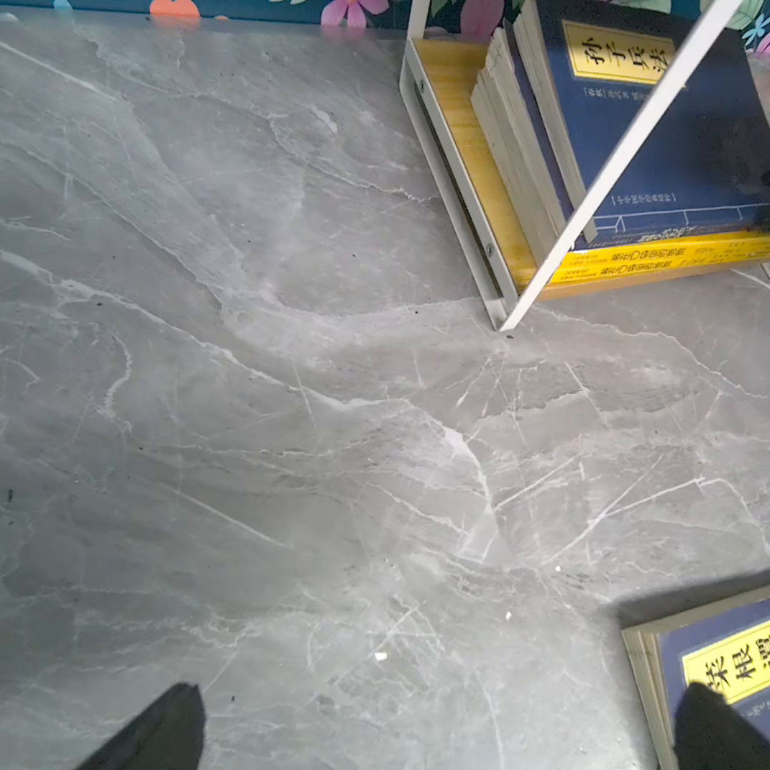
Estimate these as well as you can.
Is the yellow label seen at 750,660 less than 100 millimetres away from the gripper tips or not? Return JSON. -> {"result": false}
